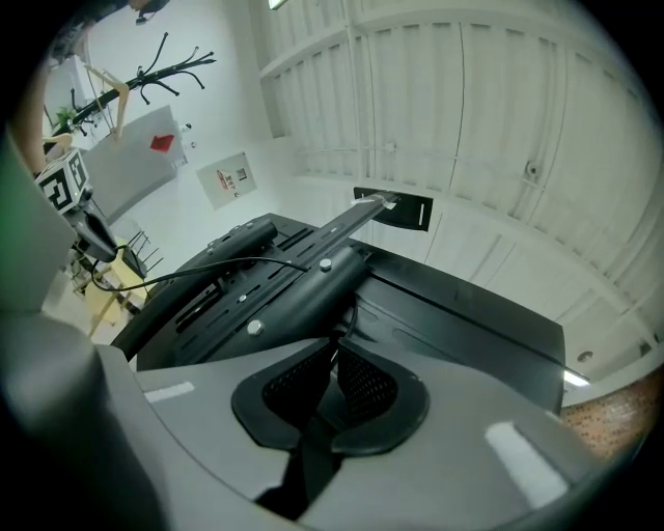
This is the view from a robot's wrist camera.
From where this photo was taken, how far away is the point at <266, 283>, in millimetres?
Approximately 222 mm.
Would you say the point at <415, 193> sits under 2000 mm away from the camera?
Yes
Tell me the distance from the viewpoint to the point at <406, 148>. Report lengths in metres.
Depth: 1.099 m.
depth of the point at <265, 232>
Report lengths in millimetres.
Somewhere near 293 mm.
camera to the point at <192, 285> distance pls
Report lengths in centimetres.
Depth: 21.4 cm.
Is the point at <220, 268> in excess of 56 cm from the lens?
No
